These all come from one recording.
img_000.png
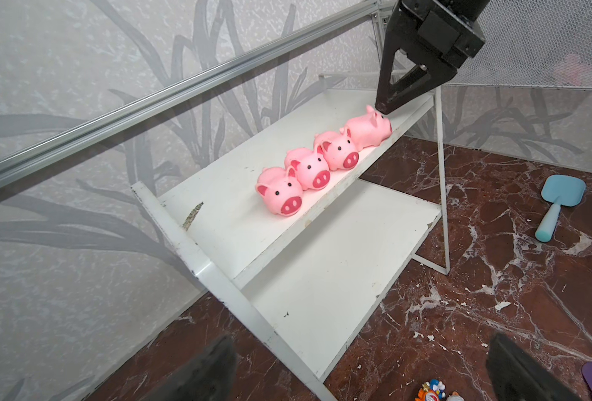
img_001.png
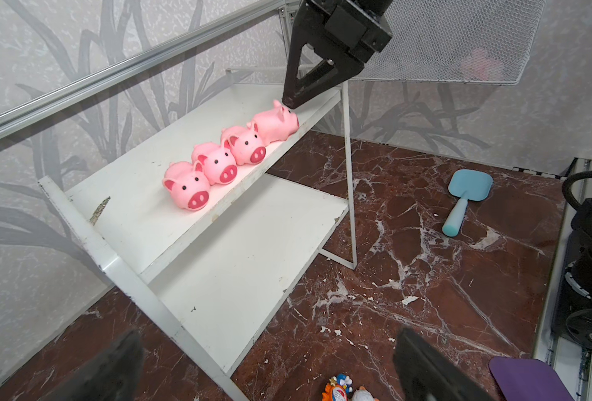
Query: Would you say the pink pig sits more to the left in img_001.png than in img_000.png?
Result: Yes
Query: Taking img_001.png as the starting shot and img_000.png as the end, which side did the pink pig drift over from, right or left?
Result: Left
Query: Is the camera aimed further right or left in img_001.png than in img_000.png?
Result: Right
